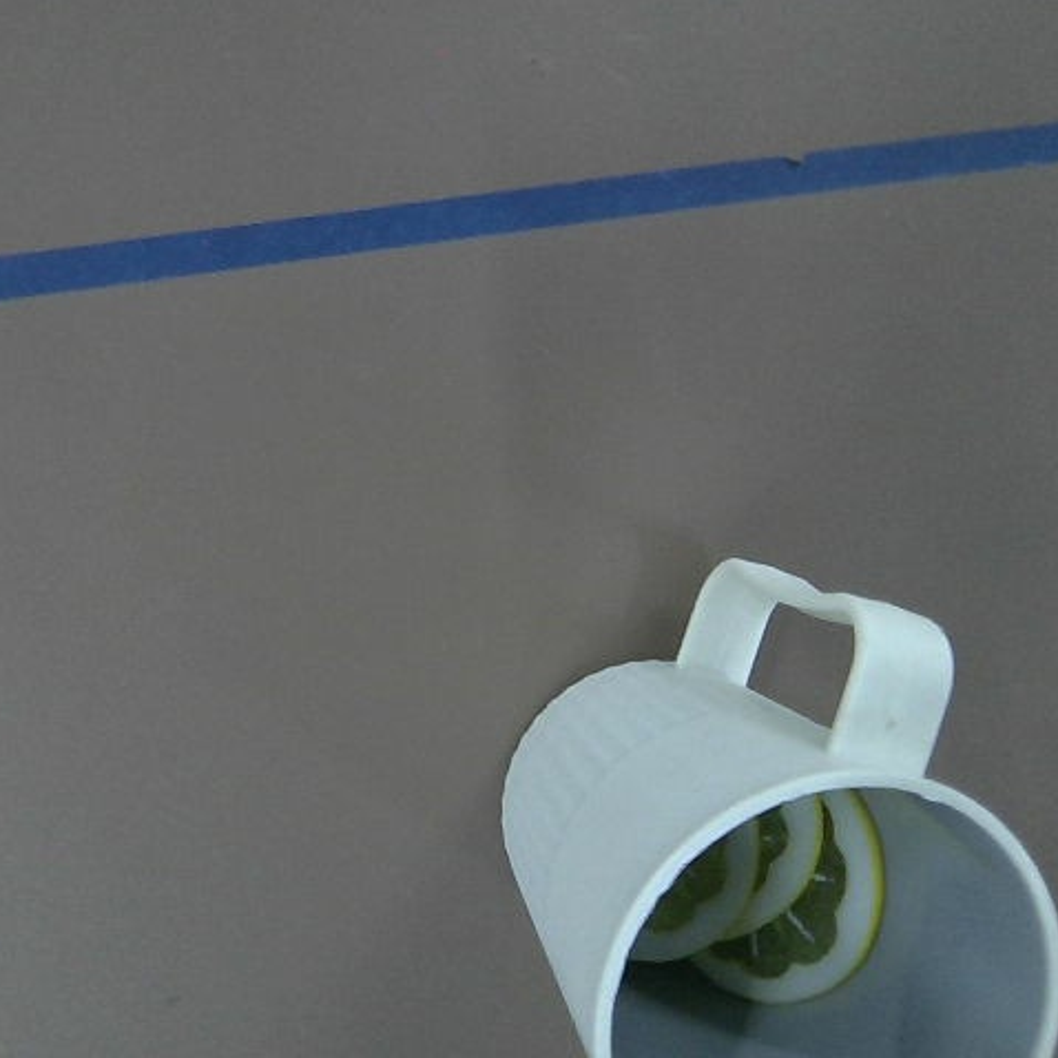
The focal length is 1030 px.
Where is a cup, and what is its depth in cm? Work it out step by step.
Pixel: (651, 758)
Endpoints: (503, 808), (986, 808)
Size in the image = 986 - 503 = 483 px
Real size ~ 10.0 cm
Depth = focal length * real size / size in the image = 1030 * 10.0 / 483 = 21.3 cm
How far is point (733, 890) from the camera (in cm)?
22.9
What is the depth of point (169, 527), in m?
0.249
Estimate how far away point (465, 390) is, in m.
0.252
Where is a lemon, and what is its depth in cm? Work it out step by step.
Pixel: (815, 946)
Endpoints: (748, 998), (877, 835)
Size in the image = sqrt((877 - 748)**2 + (998 - 835)**2) = 208 px
Real size ~ 4.6 cm
Depth = focal length * real size / size in the image = 1030 * 4.6 / 208 = 22.8 cm
